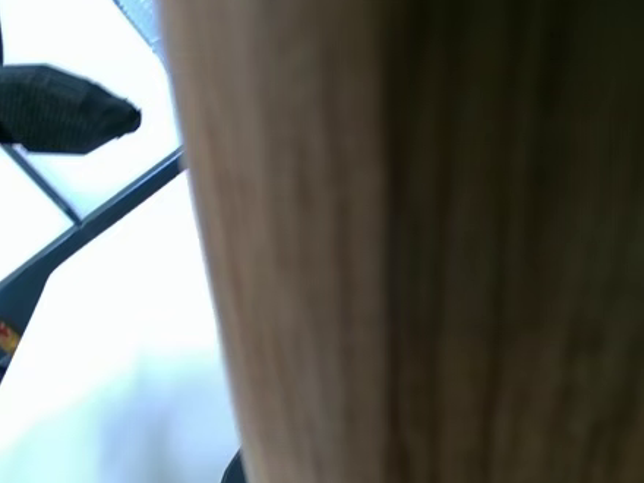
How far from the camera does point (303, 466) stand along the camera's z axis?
86 millimetres

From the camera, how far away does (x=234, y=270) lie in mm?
85

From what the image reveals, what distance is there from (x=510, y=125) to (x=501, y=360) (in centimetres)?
2.7

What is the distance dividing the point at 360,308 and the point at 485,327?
0.016m

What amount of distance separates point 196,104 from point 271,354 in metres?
0.035

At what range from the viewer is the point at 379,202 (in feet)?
0.213

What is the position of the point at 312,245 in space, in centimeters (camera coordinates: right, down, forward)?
(-0.1, 0.1, 7.2)

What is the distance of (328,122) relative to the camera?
0.207 ft

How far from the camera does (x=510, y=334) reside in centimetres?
6.3

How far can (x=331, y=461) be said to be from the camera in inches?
3.23

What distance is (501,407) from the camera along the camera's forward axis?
66 millimetres

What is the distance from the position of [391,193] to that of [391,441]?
0.033 m

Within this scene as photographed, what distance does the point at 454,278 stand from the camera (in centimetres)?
6.5

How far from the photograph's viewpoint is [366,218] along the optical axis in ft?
0.216

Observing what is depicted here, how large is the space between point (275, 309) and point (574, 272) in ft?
0.128

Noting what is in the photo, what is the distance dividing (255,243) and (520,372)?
0.036m

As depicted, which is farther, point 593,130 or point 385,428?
point 385,428

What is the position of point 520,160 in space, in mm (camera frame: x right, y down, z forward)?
(19, -8, 56)

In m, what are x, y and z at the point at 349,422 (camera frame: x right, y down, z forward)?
(0.004, 0.025, 0.079)

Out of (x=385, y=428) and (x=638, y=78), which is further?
(x=385, y=428)
